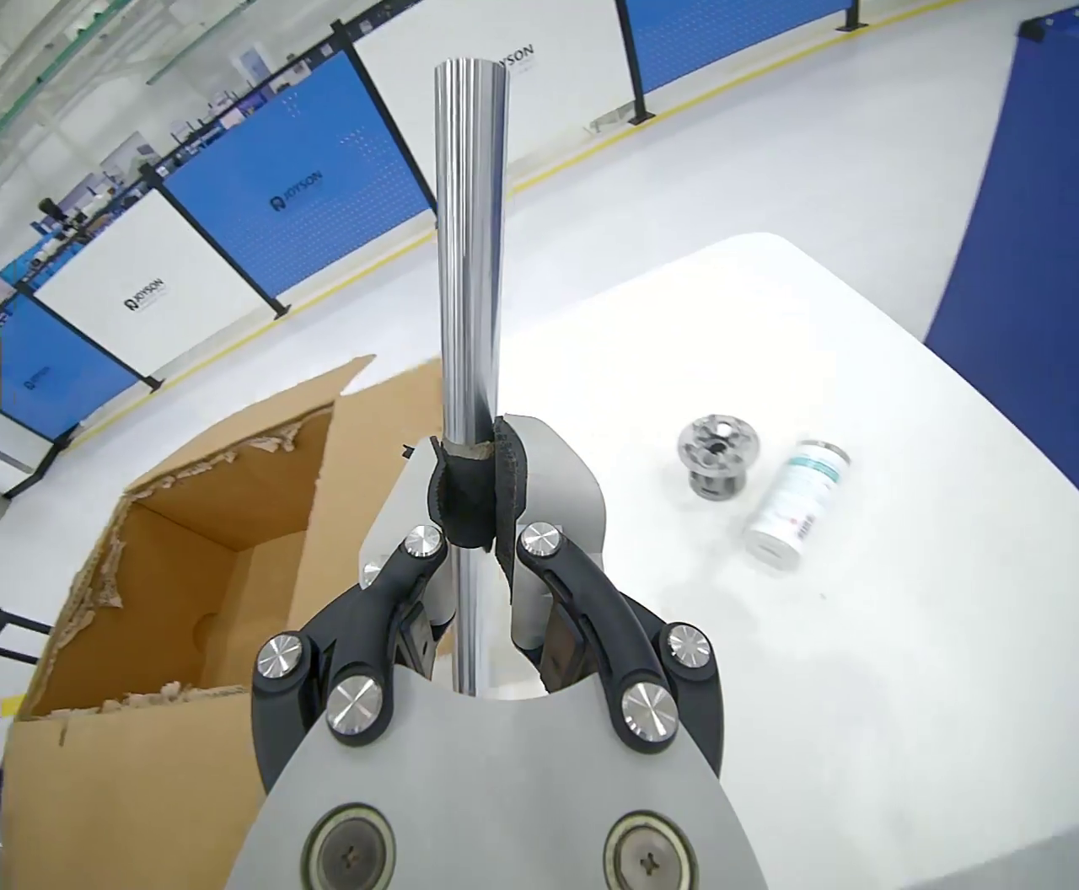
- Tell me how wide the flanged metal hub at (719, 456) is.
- around 55 mm
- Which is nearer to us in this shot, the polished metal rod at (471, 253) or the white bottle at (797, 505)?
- the polished metal rod
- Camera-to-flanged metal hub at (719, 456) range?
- around 298 mm
